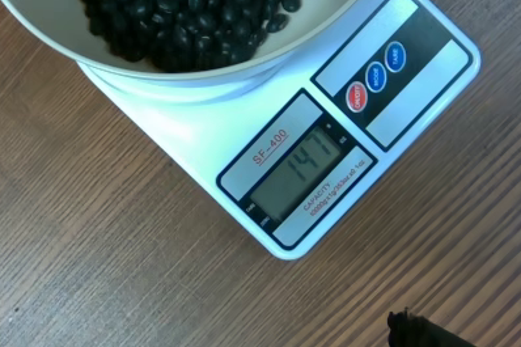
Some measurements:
Operator: Before the grasp: does the display fit within a 0.4in grip aperture? True or false?
Robot: False
Operator: Along the viewing direction, how far away is the white kitchen scale? No need to be exact. Tell me briefly.
Robot: 9in or so.
Operator: Give me a length estimate for the display. No need to be exact. Tell me briefly.
Robot: That's around 2in.
